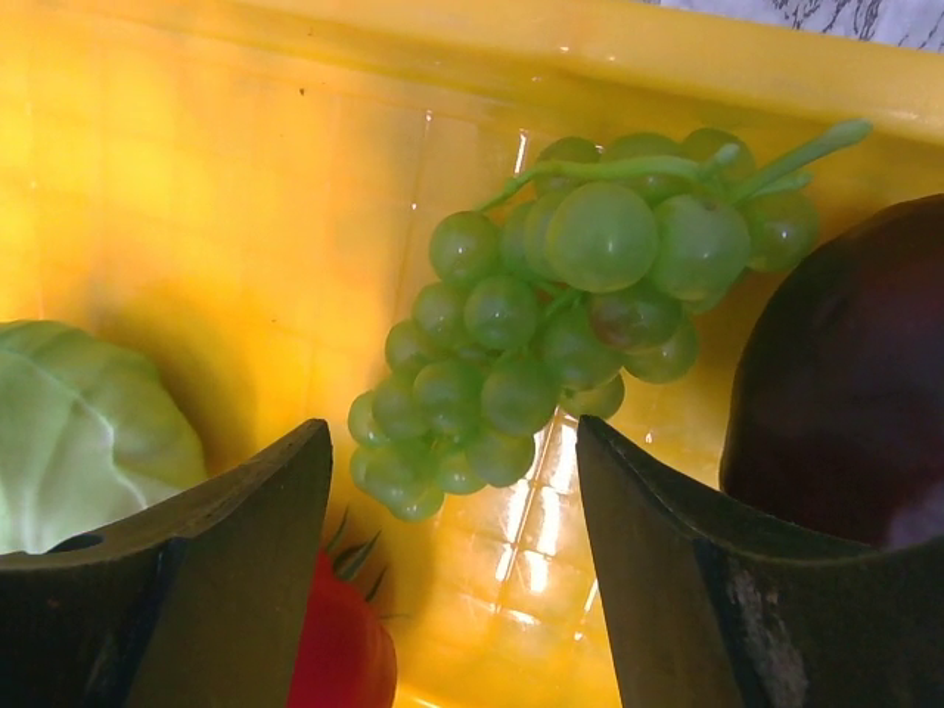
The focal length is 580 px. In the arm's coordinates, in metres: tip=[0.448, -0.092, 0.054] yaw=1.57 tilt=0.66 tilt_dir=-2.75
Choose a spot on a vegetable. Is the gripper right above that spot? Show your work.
Vegetable: at (99, 446)
Where the gripper would land: (452, 433)
Gap right in the image ≈ -0.095 m
Gap up in the image ≈ -0.006 m
Image right, in the arm's axes = (cos(yaw), sin(yaw)) = (cos(1.57), sin(1.57)) = (0.001, 1.000)
Image up, in the arm's axes = (-sin(yaw), cos(yaw)) = (-1.000, 0.001)
Move = gap right · image right + gap up · image up = -0.095 · (0.001, 1.000) + (-0.006) · (-1.000, 0.001) = (0.006, -0.095) m
Goal = tip + move = (0.448, -0.092) + (0.006, -0.095) = (0.454, -0.187) m
Length of the move = √(0.006² + (-0.095)²) = 0.095 m
Lined up (within 0.02 m)? 0.095 ≥ 0.02, so no
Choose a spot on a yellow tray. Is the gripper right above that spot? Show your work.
Yellow tray: at (230, 176)
Where the gripper would land: (452, 433)
Gap right in the image ≈ -0.080 m
Gap up in the image ≈ 0.066 m
Image right, in the arm's axes = (cos(yaw), sin(yaw)) = (cos(1.57), sin(1.57)) = (0.001, 1.000)
Image up, in the arm's axes = (-sin(yaw), cos(yaw)) = (-1.000, 0.001)
Move = gap right · image right + gap up · image up = -0.080 · (0.001, 1.000) + 0.066 · (-1.000, 0.001) = (-0.066, -0.080) m
Goal = tip + move = (0.448, -0.092) + (-0.066, -0.080) = (0.382, -0.172) m
Length of the move = √((-0.066)² + (-0.080)²) = 0.104 m
Lined up (within 0.02 m)? 0.104 ≥ 0.02, so no
